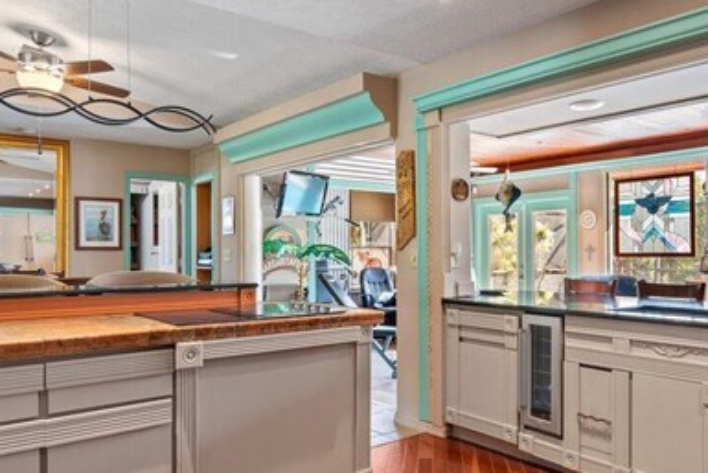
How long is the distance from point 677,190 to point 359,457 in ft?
19.0

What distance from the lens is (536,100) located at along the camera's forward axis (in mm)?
3431

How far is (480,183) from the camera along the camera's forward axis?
28.9 feet

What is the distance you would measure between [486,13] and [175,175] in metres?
5.29

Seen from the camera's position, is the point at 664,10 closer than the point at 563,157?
Yes

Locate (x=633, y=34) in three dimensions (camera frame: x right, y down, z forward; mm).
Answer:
(1400, -1008, 2846)

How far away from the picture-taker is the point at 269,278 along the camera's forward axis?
7845 mm

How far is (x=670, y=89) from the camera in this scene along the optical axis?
3.97 meters

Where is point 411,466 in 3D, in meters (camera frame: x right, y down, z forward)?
(0.34, 1.35, 3.30)

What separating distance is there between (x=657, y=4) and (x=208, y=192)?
5.87 meters

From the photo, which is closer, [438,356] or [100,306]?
[100,306]

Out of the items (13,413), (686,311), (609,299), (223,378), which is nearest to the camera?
(13,413)

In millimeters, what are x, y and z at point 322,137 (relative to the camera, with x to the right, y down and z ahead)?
(-264, -862, 5104)

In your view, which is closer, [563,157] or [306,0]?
[306,0]

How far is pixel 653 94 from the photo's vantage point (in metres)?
4.11

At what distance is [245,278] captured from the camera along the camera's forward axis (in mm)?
6510

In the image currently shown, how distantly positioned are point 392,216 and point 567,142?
395cm

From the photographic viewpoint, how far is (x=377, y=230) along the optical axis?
9.96 m

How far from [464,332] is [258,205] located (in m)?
3.55

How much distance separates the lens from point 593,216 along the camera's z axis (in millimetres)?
7521

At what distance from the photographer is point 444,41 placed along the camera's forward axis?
3.67 m

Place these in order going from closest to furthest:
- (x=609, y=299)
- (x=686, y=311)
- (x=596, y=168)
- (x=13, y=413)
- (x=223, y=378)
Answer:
(x=13, y=413), (x=223, y=378), (x=686, y=311), (x=609, y=299), (x=596, y=168)

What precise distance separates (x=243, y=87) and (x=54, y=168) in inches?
114
